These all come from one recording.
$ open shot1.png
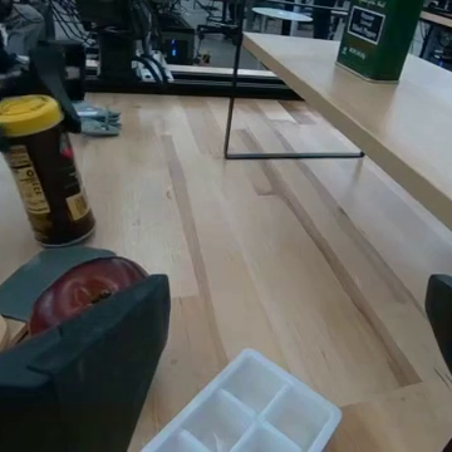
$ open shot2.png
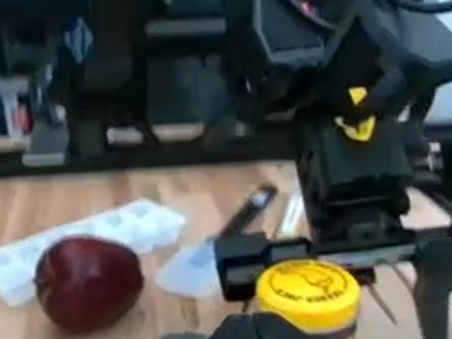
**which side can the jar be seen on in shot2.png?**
right

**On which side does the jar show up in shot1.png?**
left

